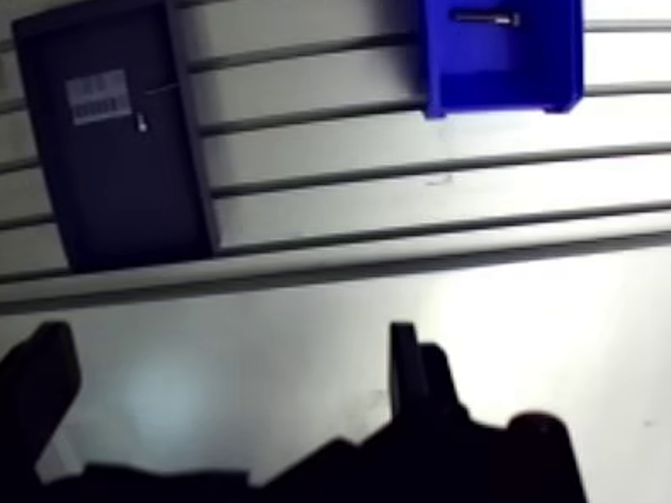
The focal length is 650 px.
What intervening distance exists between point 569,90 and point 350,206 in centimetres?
18.9

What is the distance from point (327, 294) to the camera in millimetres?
520

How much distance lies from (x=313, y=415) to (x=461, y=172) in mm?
249

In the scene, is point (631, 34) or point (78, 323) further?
point (78, 323)

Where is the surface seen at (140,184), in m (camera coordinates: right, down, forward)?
(-0.153, -0.053, 0.493)

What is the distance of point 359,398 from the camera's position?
558 millimetres

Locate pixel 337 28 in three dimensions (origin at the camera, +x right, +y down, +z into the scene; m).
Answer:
(0.001, -0.161, 0.450)

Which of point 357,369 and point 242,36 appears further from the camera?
point 357,369

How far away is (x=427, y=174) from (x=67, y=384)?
0.373m

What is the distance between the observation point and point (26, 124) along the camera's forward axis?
0.482 meters

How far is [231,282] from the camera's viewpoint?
53.0cm

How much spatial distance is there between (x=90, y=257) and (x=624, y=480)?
0.556 metres

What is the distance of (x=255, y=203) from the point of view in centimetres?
50.4

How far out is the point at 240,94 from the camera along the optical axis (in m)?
0.471

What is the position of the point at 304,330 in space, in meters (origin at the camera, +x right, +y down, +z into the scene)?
(-0.025, 0.065, 0.534)

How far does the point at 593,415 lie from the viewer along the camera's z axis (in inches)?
22.11

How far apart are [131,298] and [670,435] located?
528 millimetres

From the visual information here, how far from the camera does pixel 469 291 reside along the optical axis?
0.516 meters

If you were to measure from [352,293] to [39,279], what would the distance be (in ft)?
0.909

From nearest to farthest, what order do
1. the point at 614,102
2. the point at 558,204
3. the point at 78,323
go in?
the point at 614,102 → the point at 558,204 → the point at 78,323

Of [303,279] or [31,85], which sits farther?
[303,279]

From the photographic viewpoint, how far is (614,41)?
1.455 ft

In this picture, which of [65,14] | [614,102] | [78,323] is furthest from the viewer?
[78,323]
